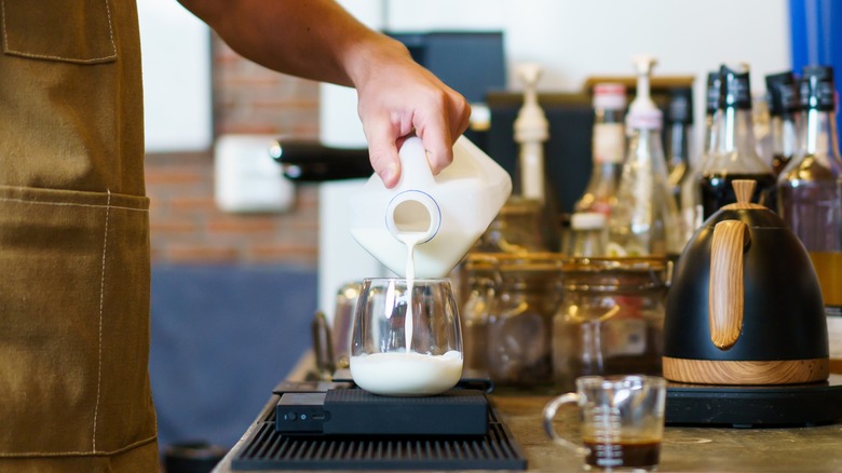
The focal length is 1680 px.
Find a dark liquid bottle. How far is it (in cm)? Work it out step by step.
Position in the image: (735, 149)
Opposite edges: (733, 202), (735, 70)
Span in pixels = sqrt((735 - 733)**2 + (202 - 70)**2) = 132 px
True span ~ 13.2 cm
Distance from the camera = focal length * true span / span in pixels = 1680 * 13.2 / 132 = 168.0 cm
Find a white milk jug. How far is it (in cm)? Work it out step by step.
Position in the image: (429, 210)
Opposite edges: (362, 244), (504, 171)
Span in pixels = sqrt((504 - 362)**2 + (244 - 171)**2) = 160 px
True span ~ 13.5 cm
Distance from the camera = focal length * true span / span in pixels = 1680 * 13.5 / 160 = 141.8 cm
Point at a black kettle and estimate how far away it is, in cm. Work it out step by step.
Position in the image: (745, 303)
Opposite edges: (738, 180), (749, 383)
Span in pixels = sqrt((749 - 738)**2 + (383 - 180)**2) = 203 px
True span ~ 17.1 cm
Distance from the camera = focal length * true span / span in pixels = 1680 * 17.1 / 203 = 141.5 cm
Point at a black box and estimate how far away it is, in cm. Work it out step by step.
Position in the image: (383, 413)
Opposite edges: (275, 413), (487, 415)
Span in pixels = sqrt((487 - 275)**2 + (415 - 413)**2) = 212 px
True span ~ 16.0 cm
Distance from the camera = focal length * true span / span in pixels = 1680 * 16.0 / 212 = 126.8 cm
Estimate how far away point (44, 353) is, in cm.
139.9
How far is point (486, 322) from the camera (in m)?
1.764
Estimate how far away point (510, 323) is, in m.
1.756
